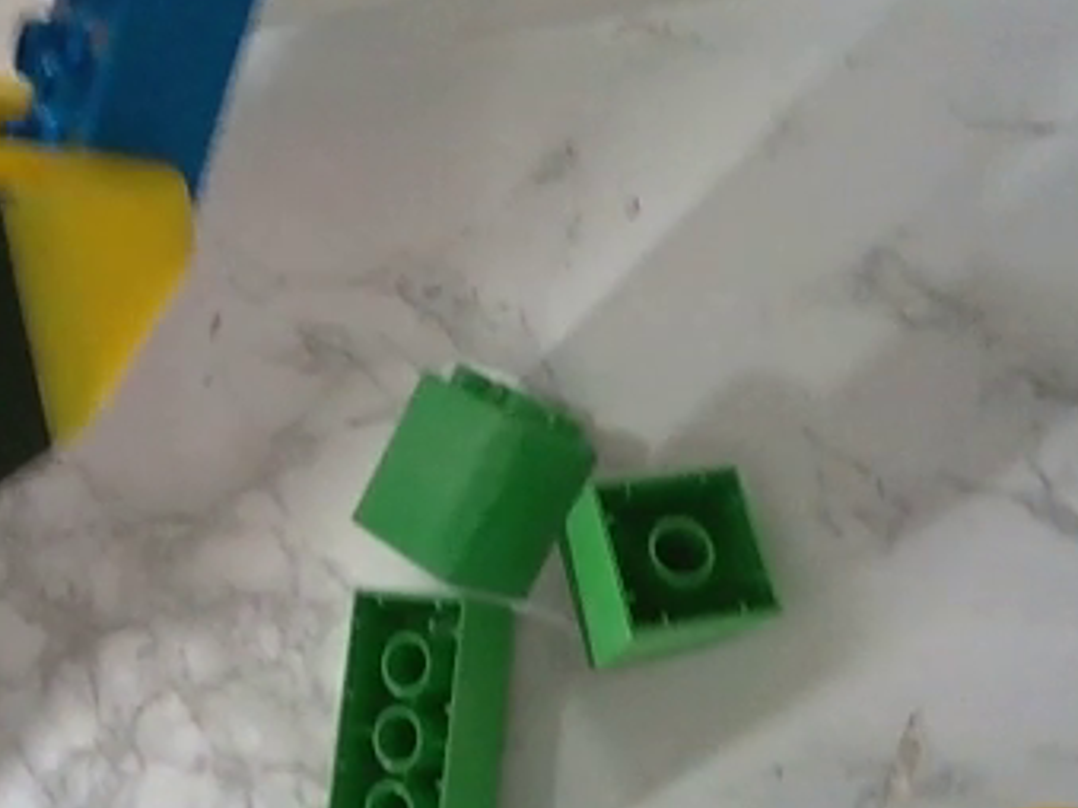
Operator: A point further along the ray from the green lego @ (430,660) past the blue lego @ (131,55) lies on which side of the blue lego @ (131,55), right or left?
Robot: Left.
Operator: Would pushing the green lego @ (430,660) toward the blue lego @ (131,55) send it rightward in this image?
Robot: No.
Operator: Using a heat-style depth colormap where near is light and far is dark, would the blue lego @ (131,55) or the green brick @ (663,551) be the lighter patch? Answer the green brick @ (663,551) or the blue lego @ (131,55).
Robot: The blue lego.
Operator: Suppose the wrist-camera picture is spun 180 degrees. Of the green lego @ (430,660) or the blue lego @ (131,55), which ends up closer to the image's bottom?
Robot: The blue lego.
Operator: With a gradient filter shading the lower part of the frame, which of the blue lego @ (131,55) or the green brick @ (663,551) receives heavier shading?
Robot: The green brick.
